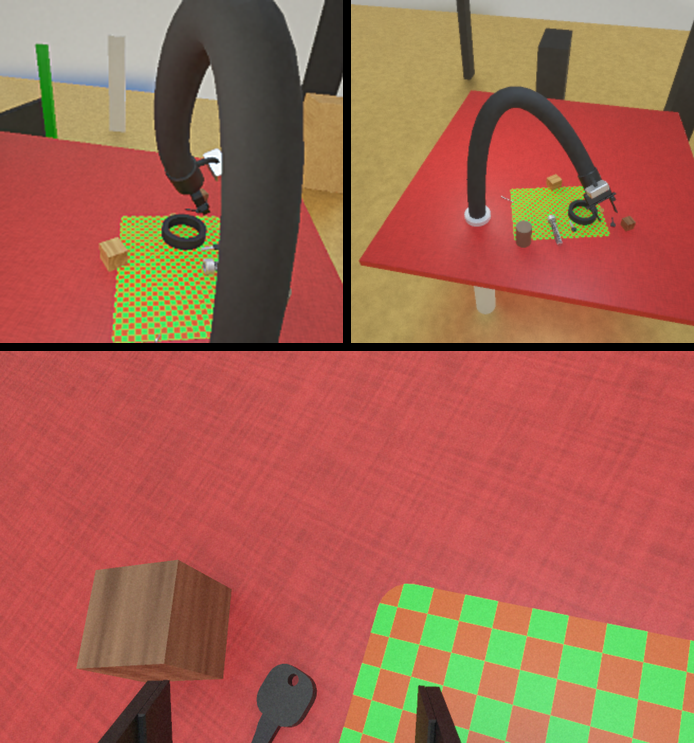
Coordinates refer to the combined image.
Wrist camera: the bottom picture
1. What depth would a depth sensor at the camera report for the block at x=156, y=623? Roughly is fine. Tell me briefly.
The block at x=156, y=623 lies at roughly 16cm from the camera.
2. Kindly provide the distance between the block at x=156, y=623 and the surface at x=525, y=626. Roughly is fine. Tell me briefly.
The real-world distance between the block at x=156, y=623 and the surface at x=525, y=626 is approximately 11cm.
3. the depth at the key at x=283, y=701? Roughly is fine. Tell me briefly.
The camera is separated from the key at x=283, y=701 by 17cm.
